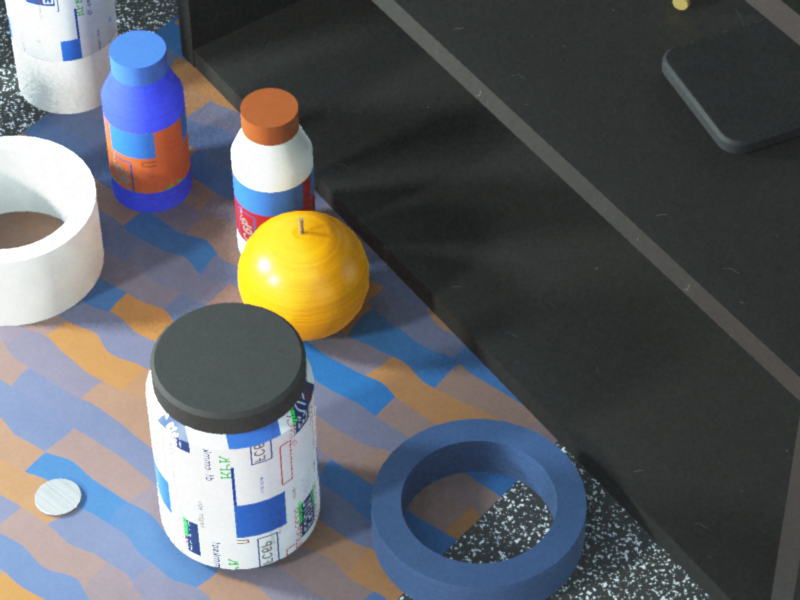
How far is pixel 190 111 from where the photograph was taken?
1.502 meters

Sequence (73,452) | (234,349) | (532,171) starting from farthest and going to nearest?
(532,171) → (73,452) → (234,349)

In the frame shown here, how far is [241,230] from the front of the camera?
1.408 m

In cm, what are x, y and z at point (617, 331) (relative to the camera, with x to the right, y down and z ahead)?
(11.3, 1.6, 136.6)

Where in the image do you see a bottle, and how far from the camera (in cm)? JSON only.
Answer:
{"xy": [145, 125], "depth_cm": 139.9}

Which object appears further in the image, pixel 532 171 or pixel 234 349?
pixel 532 171

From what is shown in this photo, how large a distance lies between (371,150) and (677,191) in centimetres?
31.4

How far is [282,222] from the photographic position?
135.5cm

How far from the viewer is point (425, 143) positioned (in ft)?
4.800

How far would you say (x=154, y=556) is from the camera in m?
1.286

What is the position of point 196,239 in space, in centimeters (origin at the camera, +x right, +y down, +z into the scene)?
(-11.1, -3.3, 143.3)

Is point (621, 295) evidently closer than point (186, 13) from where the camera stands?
Yes

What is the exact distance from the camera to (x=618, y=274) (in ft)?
4.572

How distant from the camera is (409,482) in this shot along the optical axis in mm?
1294

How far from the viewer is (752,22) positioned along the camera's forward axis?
125.8 cm

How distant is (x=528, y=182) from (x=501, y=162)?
0.021 meters

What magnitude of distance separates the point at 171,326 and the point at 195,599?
13.7cm

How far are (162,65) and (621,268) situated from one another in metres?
0.265
